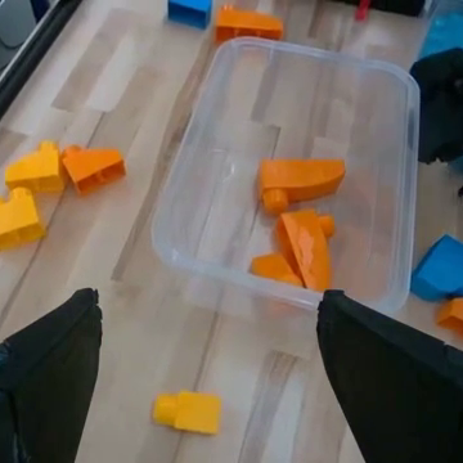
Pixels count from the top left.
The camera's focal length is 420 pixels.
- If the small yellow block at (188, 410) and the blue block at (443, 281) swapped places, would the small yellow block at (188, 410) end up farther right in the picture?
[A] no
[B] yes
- [B] yes
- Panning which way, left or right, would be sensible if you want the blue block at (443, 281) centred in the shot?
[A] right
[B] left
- [A] right
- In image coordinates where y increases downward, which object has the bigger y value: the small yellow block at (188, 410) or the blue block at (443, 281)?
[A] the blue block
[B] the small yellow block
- [B] the small yellow block
